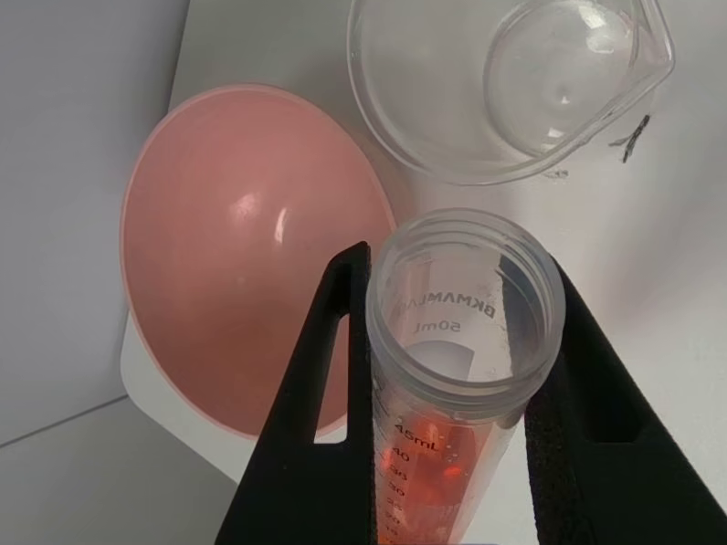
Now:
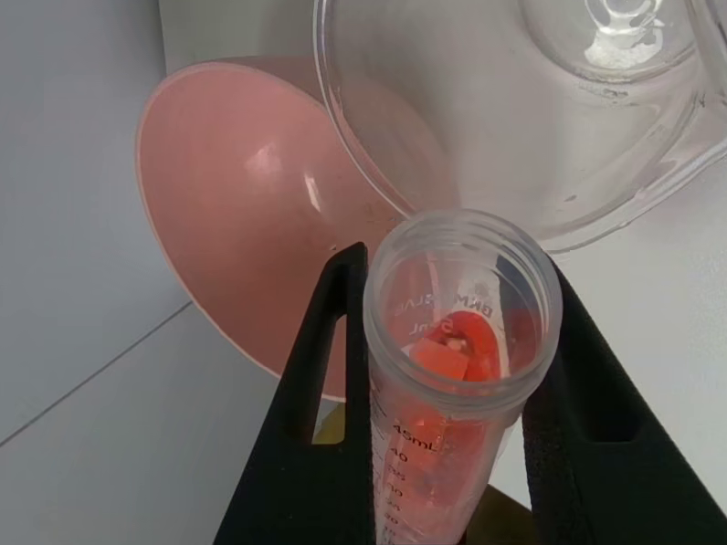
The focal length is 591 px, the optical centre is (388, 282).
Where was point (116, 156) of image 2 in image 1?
[93, 206]
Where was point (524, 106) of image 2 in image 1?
[483, 182]
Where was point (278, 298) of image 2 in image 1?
[226, 349]
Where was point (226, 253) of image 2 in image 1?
[185, 295]
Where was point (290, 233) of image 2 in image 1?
[250, 291]
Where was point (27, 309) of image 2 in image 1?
out of view
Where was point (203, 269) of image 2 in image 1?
[159, 304]
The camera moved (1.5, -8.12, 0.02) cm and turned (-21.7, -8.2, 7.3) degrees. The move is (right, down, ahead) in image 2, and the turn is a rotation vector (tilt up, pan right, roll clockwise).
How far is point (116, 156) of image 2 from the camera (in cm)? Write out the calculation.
Match in image 1: (93, 206)
Lens distortion: small
Corrected for the turn = (93, 206) rotated by (21.7, 8.2, -7.3) degrees = (144, 5)
Shift in y = 5 - 156 = -151 px
Pixels from centre = 5 - 282 = -277 px
Depth = (focal length * move down - pixels from centre * move ahead) / shift = (591 * (-8.12) - (-277) * 0.02) / (-151) = (-4798.92 - (-5.54)) / (-151) = -4793.38 / (-151) = 31.7 cm
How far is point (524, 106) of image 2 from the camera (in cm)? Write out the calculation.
Match in image 1: (483, 182)
Lens distortion: small
Corrected for the turn = (483, 182) rotated by (21.7, 8.2, -7.3) degrees = (564, -107)
Shift in y = -107 - 106 = -213 px
Pixels from centre = -107 - 282 = -389 px
Depth = (focal length * move down - pixels from centre * move ahead) / shift = (591 * (-8.12) - (-389) * 0.02) / (-213) = (-4798.92 - (-7.78)) / (-213) = -4791.14 / (-213) = 22.5 cm
